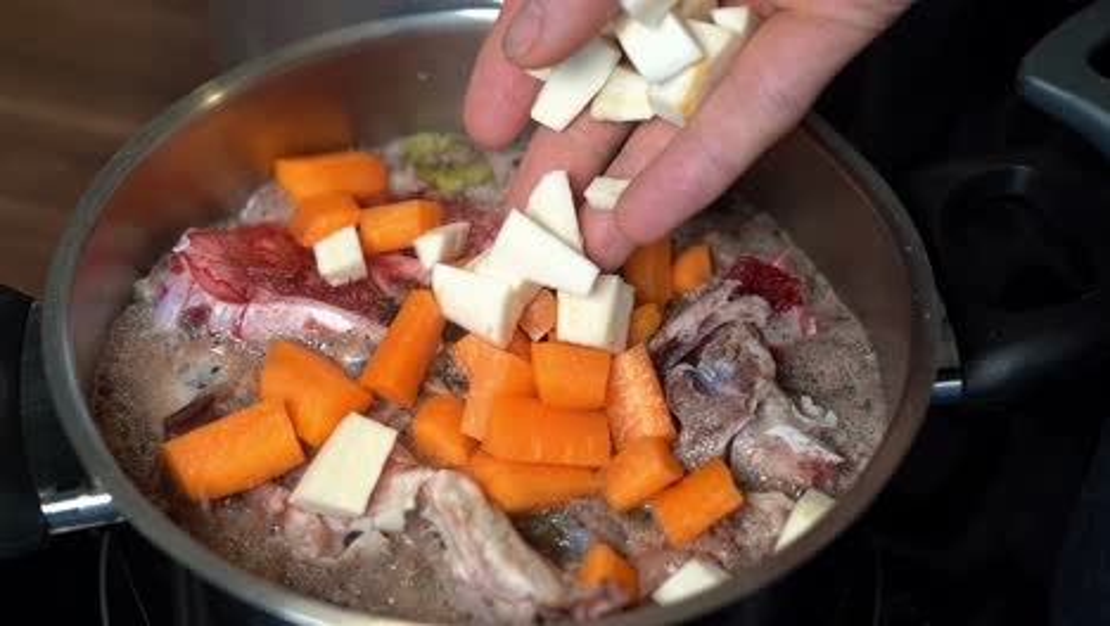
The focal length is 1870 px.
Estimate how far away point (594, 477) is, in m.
0.552
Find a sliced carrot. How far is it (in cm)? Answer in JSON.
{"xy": [233, 451], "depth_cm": 54.4}
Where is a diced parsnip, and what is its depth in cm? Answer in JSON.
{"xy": [539, 257], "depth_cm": 57.3}
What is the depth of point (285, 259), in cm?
62.0
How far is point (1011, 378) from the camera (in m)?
0.544
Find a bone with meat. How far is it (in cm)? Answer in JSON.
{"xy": [741, 382], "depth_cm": 56.9}
